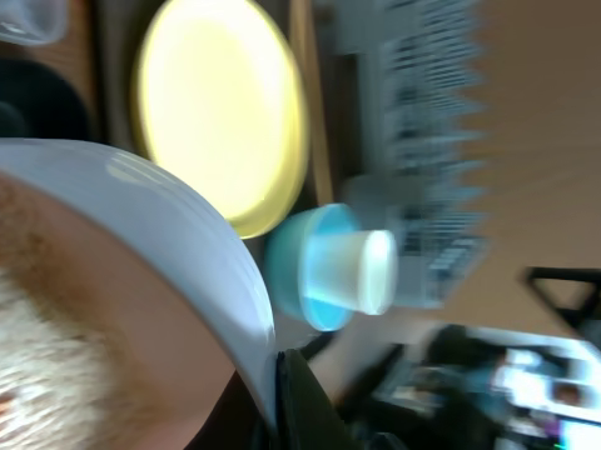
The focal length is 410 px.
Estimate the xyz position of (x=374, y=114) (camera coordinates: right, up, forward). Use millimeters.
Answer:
(86, 130, 488)

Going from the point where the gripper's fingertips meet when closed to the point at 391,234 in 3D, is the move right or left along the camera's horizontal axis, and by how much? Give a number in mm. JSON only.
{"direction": "right", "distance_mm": 118}

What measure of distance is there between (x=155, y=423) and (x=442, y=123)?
821mm

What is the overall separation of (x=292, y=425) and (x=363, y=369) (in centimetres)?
56.8

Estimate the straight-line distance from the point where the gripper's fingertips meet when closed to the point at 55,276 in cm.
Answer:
7.5

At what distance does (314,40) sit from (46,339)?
0.410 metres

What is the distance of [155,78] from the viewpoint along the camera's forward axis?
0.258m

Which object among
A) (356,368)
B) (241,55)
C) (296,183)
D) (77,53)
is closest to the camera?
(77,53)

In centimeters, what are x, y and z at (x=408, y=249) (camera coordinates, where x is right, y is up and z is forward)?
(12.8, -2.9, 49.8)

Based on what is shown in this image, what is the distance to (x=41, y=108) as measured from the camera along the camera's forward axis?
0.605ft

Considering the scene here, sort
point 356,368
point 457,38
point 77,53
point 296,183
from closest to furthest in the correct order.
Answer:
point 77,53
point 296,183
point 356,368
point 457,38

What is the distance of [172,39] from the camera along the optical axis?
0.267 metres

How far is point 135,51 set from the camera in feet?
0.816

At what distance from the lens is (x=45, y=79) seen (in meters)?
0.170

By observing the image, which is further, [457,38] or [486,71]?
[486,71]

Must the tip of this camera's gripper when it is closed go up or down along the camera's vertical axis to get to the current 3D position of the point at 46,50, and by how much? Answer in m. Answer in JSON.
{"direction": "up", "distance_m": 0.126}

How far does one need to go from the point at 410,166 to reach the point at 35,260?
0.424m

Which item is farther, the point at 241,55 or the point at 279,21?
the point at 279,21

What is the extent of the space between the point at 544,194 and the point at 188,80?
2.781 ft

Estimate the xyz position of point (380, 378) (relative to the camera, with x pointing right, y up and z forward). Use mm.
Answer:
(114, -224, 602)

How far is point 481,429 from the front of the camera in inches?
18.37

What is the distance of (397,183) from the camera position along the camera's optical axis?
19.29 inches

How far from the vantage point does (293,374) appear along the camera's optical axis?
77 millimetres

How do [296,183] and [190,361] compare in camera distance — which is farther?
[296,183]

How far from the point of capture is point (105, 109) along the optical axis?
0.231 meters

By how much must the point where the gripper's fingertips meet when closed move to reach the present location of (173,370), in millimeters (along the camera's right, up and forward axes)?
(-31, -12, 30)

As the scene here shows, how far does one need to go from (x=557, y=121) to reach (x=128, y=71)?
0.887 meters
